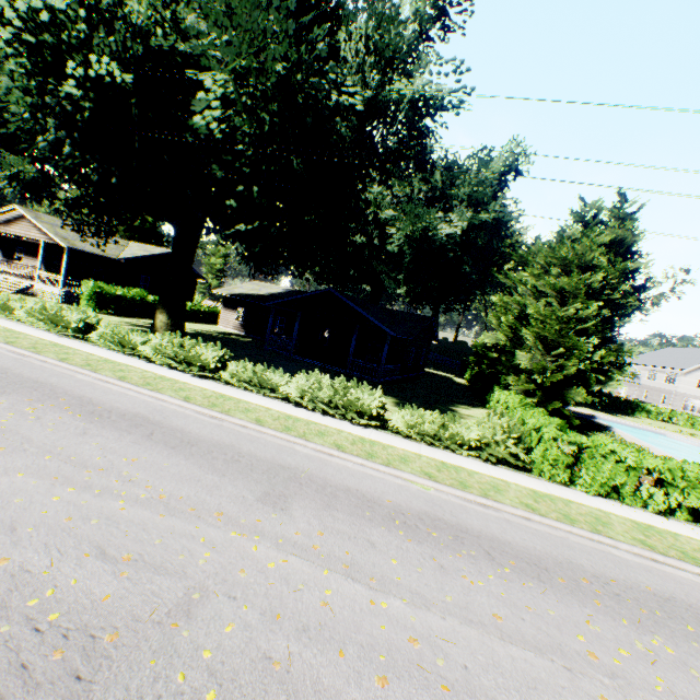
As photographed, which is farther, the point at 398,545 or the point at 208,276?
the point at 208,276

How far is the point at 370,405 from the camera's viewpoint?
507 inches

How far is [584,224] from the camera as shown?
4038cm

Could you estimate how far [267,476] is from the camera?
785 cm

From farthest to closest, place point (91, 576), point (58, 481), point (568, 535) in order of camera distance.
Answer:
point (568, 535) > point (58, 481) > point (91, 576)

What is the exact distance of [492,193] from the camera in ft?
120

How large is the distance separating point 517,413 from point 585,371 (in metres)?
30.7

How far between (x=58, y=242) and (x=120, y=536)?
103 ft

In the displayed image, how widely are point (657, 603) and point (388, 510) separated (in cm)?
513

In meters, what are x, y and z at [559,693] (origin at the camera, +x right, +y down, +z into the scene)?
(2.51, 4.12, 4.20)

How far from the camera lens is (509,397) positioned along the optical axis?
762 inches

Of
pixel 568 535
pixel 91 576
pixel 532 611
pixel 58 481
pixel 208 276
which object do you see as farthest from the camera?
pixel 208 276

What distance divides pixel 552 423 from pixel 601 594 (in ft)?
26.3

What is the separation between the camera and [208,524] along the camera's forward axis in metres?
5.78

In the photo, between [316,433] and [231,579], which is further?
[316,433]

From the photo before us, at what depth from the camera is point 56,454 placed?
6781 mm

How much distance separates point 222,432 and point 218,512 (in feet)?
12.5

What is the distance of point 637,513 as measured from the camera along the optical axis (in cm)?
1054

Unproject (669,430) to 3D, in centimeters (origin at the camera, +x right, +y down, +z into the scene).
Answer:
(3433, 863, 3756)

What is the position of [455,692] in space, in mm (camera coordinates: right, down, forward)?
(1183, 3842, 3922)

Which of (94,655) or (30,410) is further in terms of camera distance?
(30,410)

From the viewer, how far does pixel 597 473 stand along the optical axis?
11094 millimetres

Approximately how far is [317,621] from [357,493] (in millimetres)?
3626
